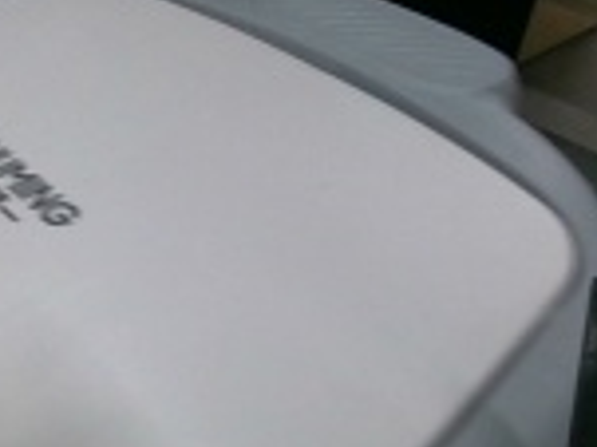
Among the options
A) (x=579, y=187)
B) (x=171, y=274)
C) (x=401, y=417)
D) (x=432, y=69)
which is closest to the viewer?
(x=401, y=417)

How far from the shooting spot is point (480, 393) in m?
0.117

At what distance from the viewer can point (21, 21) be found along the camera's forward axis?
0.208 metres

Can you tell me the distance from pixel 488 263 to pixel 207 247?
46 millimetres

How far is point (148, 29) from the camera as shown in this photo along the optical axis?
0.669 ft

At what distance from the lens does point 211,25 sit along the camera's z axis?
0.206 m

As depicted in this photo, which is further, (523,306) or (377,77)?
(377,77)

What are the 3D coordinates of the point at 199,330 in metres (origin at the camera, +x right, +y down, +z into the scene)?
(-0.015, 0.016, 0.130)

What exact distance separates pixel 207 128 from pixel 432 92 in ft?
0.150

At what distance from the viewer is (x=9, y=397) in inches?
4.60

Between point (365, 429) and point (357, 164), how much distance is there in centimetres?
6.1

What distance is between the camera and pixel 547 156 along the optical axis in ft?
0.542

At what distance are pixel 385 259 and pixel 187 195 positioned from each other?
0.124ft

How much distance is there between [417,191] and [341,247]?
0.020 meters

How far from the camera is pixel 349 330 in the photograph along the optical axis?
0.430 feet

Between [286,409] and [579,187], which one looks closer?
[286,409]

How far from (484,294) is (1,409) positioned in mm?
75

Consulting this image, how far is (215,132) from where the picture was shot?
17.2 centimetres

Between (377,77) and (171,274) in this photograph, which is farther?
(377,77)

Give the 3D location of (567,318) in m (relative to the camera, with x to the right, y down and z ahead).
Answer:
(0.037, 0.013, 0.125)

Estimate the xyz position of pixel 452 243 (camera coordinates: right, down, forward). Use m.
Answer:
(0.025, 0.003, 0.147)

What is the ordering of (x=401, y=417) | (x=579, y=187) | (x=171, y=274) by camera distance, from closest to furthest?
(x=401, y=417), (x=171, y=274), (x=579, y=187)

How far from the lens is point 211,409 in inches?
4.68
